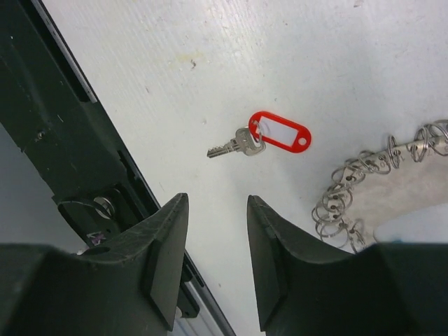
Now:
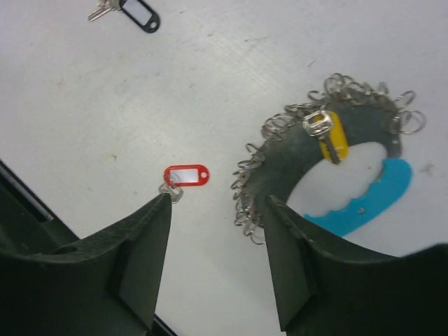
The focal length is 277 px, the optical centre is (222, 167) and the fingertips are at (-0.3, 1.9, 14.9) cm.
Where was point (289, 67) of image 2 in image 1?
out of view
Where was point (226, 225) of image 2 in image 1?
[298, 205]
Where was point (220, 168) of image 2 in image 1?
[330, 143]
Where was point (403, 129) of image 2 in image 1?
out of view
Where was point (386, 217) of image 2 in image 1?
out of view
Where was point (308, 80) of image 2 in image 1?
out of view
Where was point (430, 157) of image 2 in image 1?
out of view
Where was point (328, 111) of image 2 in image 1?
out of view
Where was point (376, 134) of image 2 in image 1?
out of view
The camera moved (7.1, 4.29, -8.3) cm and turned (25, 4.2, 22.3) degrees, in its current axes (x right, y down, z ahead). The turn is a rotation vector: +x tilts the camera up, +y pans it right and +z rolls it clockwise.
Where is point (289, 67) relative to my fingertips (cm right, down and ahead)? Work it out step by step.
Same point in image 1: out of view, so can't triangulate
Depth ≈ 26.2 cm
Right of the camera = (x - centre x) × depth / focal length = (289 - 222) × 26.2 / 277 = 6.3 cm
Down from the camera = (y - centre y) × depth / focal length = (67 - 167) × 26.2 / 277 = -9.5 cm
From the fingertips = (right, down, depth) - fingertips = (6.3, -9.5, 26.2) - (-0.3, 1.9, 14.9) = (6.6, -11.4, 11.3) cm
Between the fingers? no
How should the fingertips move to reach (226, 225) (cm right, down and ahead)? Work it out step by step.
Same point in image 1: (298, 205)
Lens distortion: small
Without the rotation = (298, 205) rotated by (-25, -4.2, -22.3) degrees = (321, 305)
Shift in x = 321 - 226 = 95 px
Pixels from centre = 321 - 222 = 99 px
Depth = (focal length × move right - pixels from centre × move ahead) / shift = (277 × 7.1 - 99 × (-8.3)) / 95 = (1966.7 - (-821.7)) / 95 = 2788.4 / 95 = 29.4 cm
Right of the camera = (x - centre x) × depth / focal length = (226 - 222) × 29.4 / 277 = 0.4 cm
Down from the camera = (y - centre y) × depth / focal length = (225 - 167) × 29.4 / 277 = 6.2 cm
From the fingertips = (right, down, depth) - fingertips = (0.4, 6.2, 29.4) - (-0.3, 1.9, 14.9) = (0.7, 4.3, 14.5) cm
Between the fingers? no
